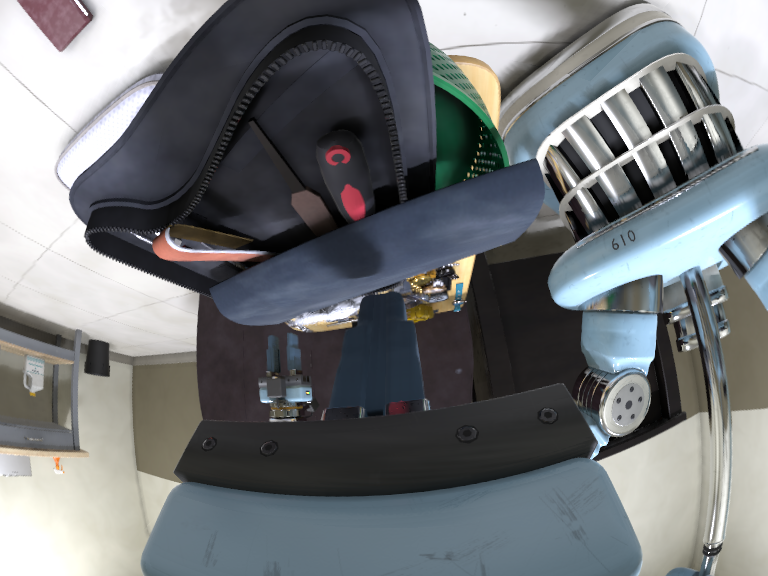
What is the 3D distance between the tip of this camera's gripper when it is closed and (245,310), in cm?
11.2

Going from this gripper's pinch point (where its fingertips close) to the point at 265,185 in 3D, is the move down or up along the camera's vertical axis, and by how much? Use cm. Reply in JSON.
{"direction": "up", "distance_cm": 6.5}

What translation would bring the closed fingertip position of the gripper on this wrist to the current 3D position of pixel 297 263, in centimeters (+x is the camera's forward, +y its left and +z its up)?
(1.5, 5.0, 2.9)

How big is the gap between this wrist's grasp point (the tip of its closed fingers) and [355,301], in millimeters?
130

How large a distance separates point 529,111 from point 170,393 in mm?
2925

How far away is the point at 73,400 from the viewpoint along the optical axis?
3.852 ft

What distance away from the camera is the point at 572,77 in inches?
12.58

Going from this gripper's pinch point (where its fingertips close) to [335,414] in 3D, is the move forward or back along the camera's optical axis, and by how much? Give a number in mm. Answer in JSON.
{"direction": "back", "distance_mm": 75}

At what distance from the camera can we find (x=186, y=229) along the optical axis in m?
0.137

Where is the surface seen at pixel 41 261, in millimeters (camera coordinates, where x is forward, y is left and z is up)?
(614, 1273, 98)

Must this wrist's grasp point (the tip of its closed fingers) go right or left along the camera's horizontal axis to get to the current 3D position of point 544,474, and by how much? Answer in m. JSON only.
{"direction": "right", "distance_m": 0.028}

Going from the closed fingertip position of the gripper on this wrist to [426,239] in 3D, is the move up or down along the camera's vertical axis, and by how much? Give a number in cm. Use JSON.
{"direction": "up", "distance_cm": 3.9}

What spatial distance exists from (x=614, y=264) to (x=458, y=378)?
0.461 metres

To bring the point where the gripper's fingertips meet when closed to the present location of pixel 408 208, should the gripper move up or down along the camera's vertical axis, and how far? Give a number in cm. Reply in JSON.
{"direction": "up", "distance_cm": 5.2}

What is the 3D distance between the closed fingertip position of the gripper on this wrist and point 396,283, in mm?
91

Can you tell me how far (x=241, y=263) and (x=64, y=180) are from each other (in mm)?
610

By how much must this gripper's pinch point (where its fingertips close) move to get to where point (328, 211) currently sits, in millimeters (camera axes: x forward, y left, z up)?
(7, 31, 56)

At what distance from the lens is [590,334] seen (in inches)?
16.06

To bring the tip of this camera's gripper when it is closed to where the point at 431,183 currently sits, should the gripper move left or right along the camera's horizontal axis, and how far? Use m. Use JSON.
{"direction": "right", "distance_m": 0.025}

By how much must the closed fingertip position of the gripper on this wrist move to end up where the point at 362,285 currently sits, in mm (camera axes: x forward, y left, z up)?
(44, 15, 16)
